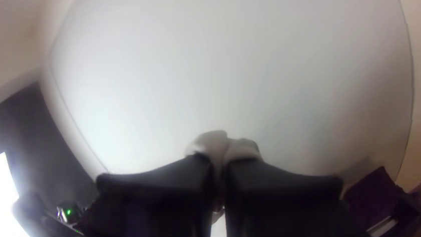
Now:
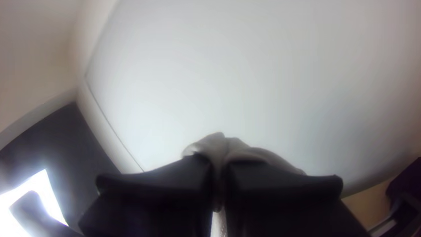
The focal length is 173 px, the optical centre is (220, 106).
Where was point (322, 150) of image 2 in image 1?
[277, 151]
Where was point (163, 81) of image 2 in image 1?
[119, 69]
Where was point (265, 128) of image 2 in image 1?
[216, 124]
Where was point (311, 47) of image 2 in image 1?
[272, 43]
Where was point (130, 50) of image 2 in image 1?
[92, 34]
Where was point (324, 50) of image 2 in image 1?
[285, 48]
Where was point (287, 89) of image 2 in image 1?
[242, 85]
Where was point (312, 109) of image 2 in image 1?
[267, 108]
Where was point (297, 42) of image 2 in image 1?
[256, 37]
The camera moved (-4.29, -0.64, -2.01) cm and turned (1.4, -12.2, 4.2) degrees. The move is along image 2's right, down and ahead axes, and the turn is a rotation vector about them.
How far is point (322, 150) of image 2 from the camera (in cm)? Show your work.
Match in image 1: (277, 151)
Lens distortion: too large to triangulate
Depth ~ 54.2 cm
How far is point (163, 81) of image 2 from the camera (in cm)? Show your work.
Match in image 1: (119, 69)
Lens distortion: too large to triangulate
Depth ~ 72.6 cm
